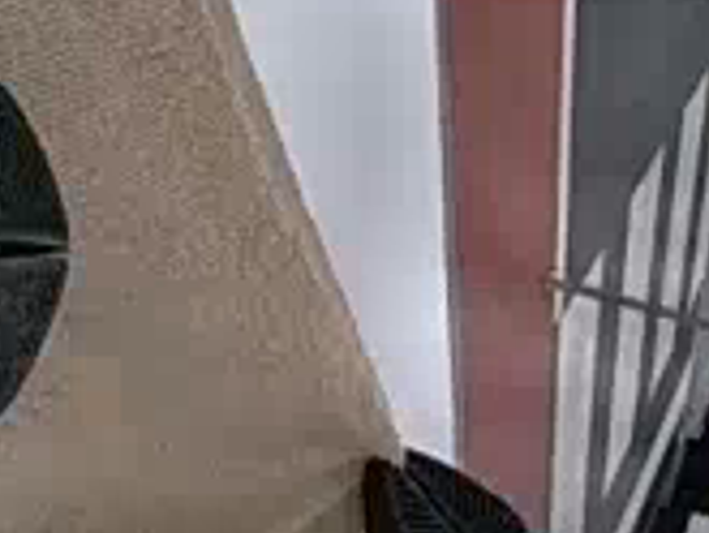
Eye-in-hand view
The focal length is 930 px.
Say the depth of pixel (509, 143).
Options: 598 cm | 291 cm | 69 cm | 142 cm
291 cm

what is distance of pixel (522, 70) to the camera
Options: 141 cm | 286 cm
286 cm

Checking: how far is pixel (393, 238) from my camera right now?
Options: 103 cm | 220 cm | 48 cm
48 cm

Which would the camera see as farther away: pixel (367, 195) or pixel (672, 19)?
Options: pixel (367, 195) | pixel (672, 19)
pixel (672, 19)

